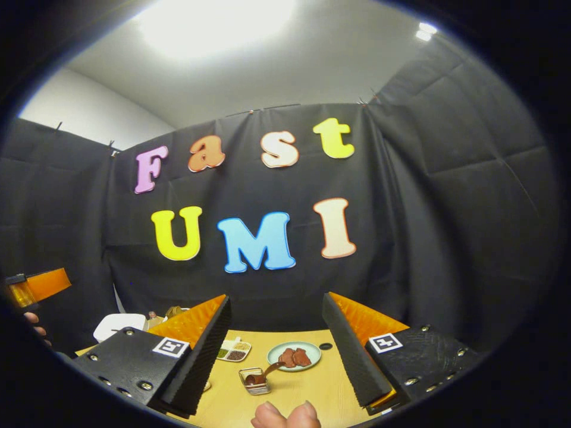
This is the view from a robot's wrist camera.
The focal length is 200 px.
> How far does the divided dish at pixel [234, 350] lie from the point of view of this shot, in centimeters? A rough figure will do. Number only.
57
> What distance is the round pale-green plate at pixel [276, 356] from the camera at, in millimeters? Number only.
529
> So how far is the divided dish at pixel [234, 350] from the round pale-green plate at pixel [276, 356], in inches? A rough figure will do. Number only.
7
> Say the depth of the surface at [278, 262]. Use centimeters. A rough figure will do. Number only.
87
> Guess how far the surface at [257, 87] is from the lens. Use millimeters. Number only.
1877
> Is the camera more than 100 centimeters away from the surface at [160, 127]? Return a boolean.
True
